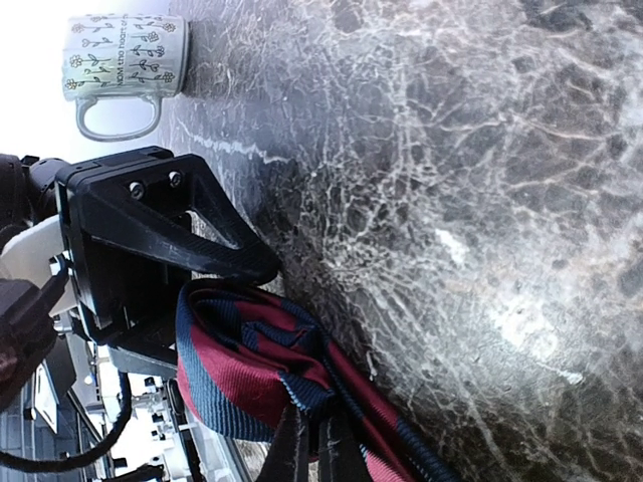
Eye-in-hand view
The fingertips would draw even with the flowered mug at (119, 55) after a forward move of 8.6 in.
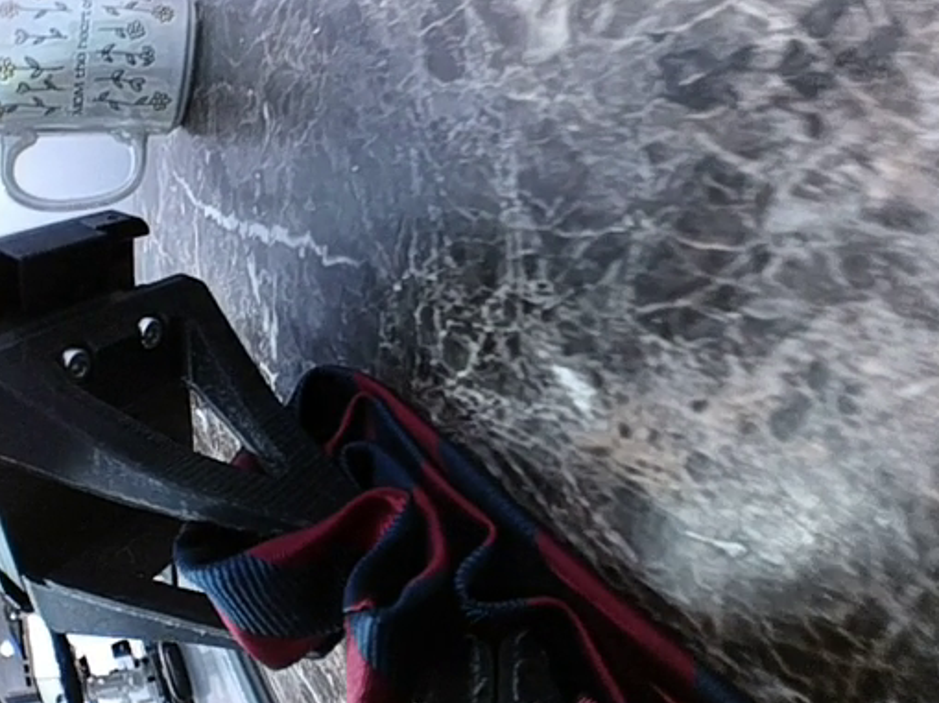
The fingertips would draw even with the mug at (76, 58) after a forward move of 8.7 in.
